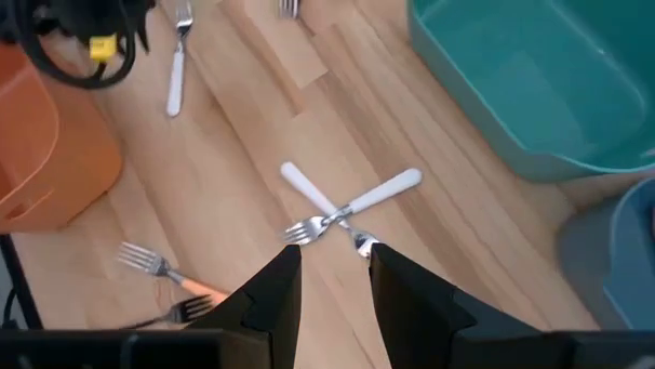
Keeping the camera still, which direction would the blue-teal bin at pixel (540, 63) have to move to be centred left-to-right in the image? Answer left or right. Left.
Considering the location of the handle at pixel (409, 179), what displacement along the camera's left/right, up/down and forward/back would the blue-teal bin at pixel (540, 63) need to reach it? A rough figure will do. Left by 14 centimetres, down by 12 centimetres and forward by 0 centimetres.
